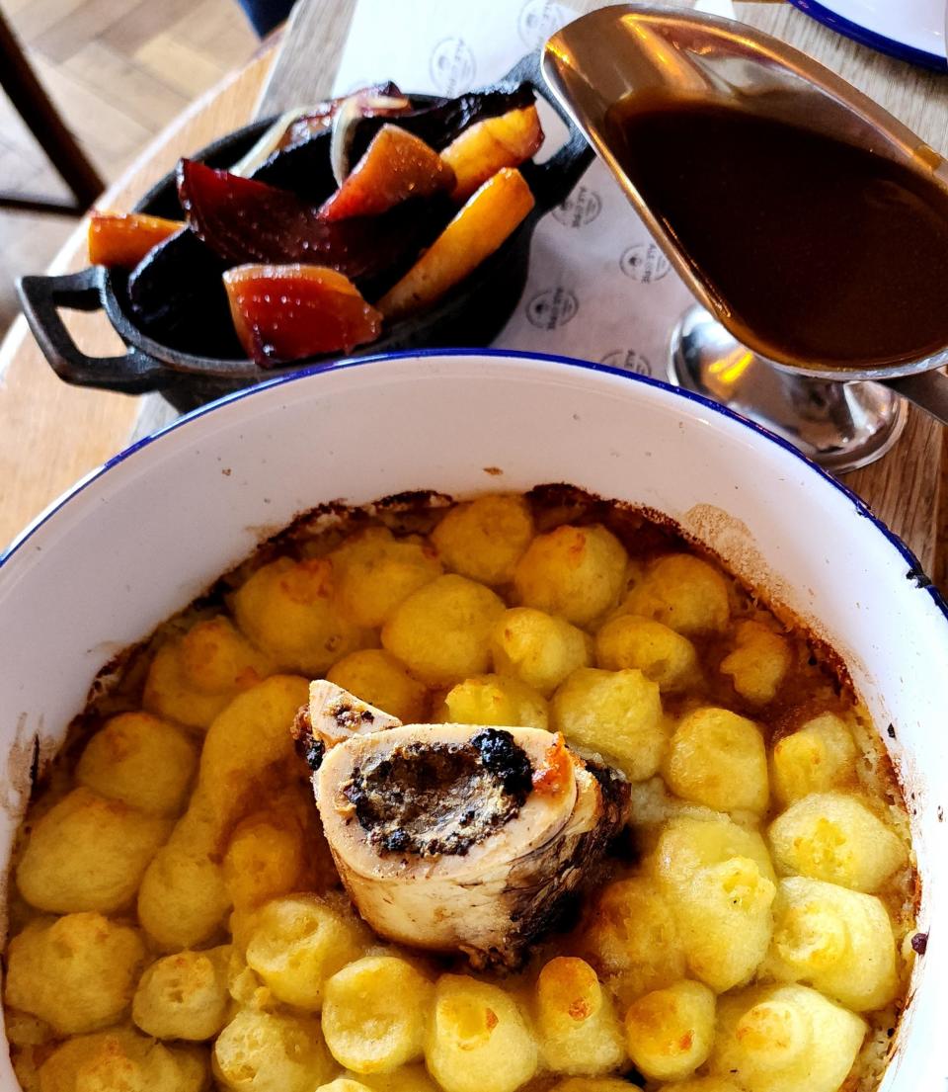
> Estimate the distance that separates the cast iron skillet at (227, 377) and the carrot wedge at (461, 243).
84 millimetres.
> Tell me the width of the roasted bone marrow in the real world.
58 millimetres.
> How long is the potato puff at (718, 896) from one end to the other?
44 millimetres.
> If I'm looking through this camera, how far away is the cast iron skillet?
519 millimetres.
